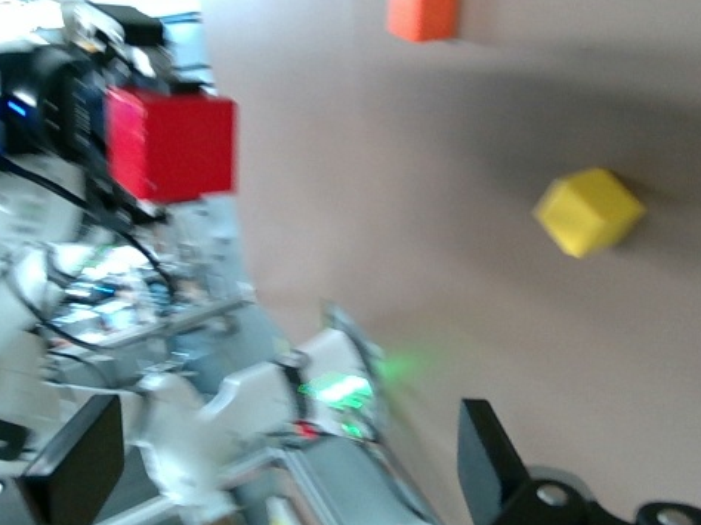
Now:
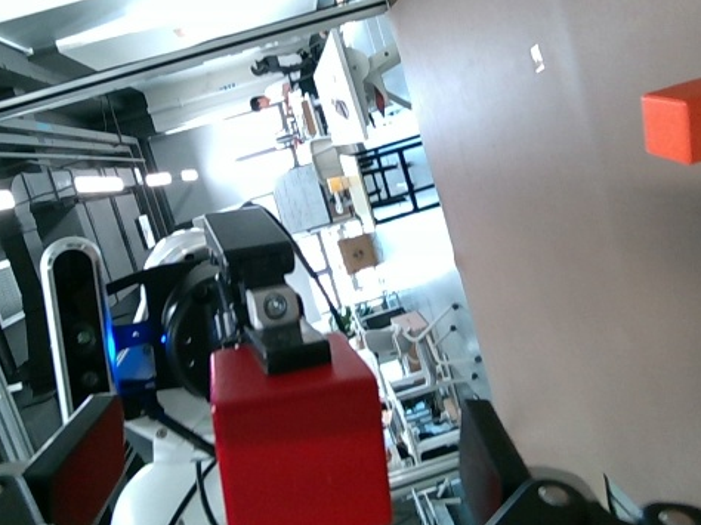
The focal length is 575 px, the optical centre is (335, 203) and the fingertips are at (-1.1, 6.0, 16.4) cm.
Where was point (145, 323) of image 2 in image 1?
out of view
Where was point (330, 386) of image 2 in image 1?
[207, 103]
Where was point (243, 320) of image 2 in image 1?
[133, 73]
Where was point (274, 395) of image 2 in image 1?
[178, 104]
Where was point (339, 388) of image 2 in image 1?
[212, 105]
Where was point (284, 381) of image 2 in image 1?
[181, 98]
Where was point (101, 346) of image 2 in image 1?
out of view
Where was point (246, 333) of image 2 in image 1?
[135, 81]
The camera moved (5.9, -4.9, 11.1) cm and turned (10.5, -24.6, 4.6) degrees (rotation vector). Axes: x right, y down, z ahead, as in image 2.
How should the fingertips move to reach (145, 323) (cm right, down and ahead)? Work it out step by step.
Same point in image 1: out of view, so can't triangulate
Depth by eye ≈ 31.4 cm
Right of the camera = (x - centre x) · depth / focal length = (145 - 335) · 31.4 / 575 = -10.4 cm
Down from the camera = (y - centre y) · depth / focal length = (323 - 203) · 31.4 / 575 = 6.6 cm
From the fingertips = (right, down, depth) - fingertips = (-10.4, 6.6, 31.4) - (-1.1, 6.0, 16.4) = (-9.3, 0.6, 15.0) cm
If I closed now, would that point be between the fingertips? no
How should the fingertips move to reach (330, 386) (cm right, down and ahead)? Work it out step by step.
Same point in image 1: (207, 103)
Lens distortion: small
Without the rotation = (207, 103) rotated by (-10.5, 24.6, -4.6) degrees = (455, 211)
Disparity in y = 211 - 386 = -175 px
Pixels from centre = 211 - 203 = 8 px
Depth = (focal length · move down - pixels from centre · move ahead) / disparity = (575 · (-4.9) - 8 · 11.1) / (-175) = (-2817.5 - 88.8) / (-175) = -2906.3 / (-175) = 16.6 cm
Right of the camera = (x - centre x) · depth / focal length = (330 - 335) · 16.6 / 575 = -0.1 cm
Down from the camera = (y - centre y) · depth / focal length = (386 - 203) · 16.6 / 575 = 5.3 cm
From the fingertips = (right, down, depth) - fingertips = (-0.1, 5.3, 16.6) - (-1.1, 6.0, 16.4) = (1.0, -0.7, 0.2) cm
If I closed now, would that point be between the fingertips? yes
